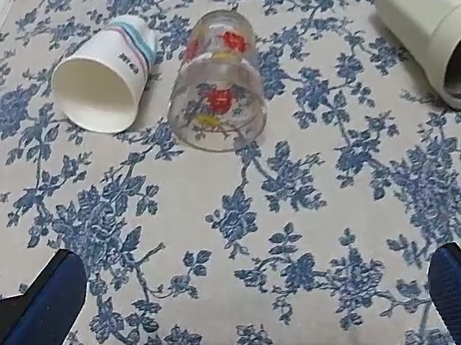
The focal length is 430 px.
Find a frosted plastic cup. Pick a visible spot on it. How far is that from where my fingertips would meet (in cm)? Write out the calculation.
Where the fingertips would meet: pixel (257, 241), depth ≈ 13.1 cm
Frosted plastic cup: pixel (218, 105), depth ≈ 31.0 cm
Ahead = object depth − fingertip depth = 31.0 − 13.1 = 17.9 cm
Right of the fingertips ≈ -2.9 cm
Down from the fingertips ≈ -5.3 cm
Distance = √(ahead² + right² + down²) = √(17.9² + (-2.9)² + (-5.3)²) = 18.9 cm
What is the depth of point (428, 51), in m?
0.303
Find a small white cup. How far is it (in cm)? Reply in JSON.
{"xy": [99, 82], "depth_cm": 29.2}
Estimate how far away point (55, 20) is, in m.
0.445
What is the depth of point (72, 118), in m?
0.317
